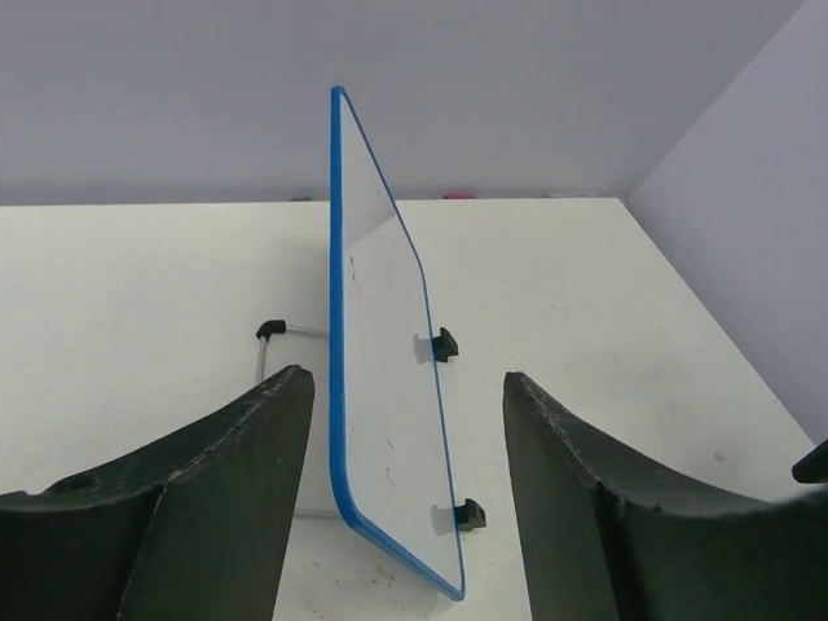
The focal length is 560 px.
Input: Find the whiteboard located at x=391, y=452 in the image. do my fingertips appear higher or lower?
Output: Higher
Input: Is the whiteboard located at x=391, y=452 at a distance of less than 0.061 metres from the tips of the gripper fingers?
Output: No
